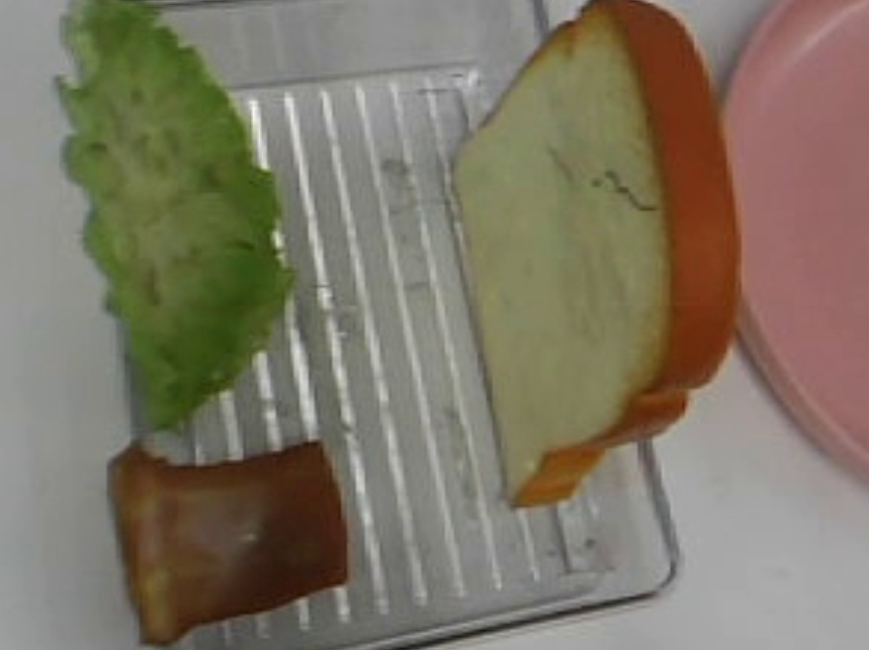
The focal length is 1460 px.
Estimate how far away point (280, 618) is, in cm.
40.4
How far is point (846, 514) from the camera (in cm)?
45.2
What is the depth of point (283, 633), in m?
0.403
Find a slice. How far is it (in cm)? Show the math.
Pixel: (591, 176)
Edges: (568, 23), (631, 440)
Size in the image = sqrt((631 - 568)**2 + (440 - 23)**2) = 422 px
Actual size ~ 10.3 cm
Depth = focal length * actual size / size in the image = 1460 * 10.3 / 422 = 35.6 cm
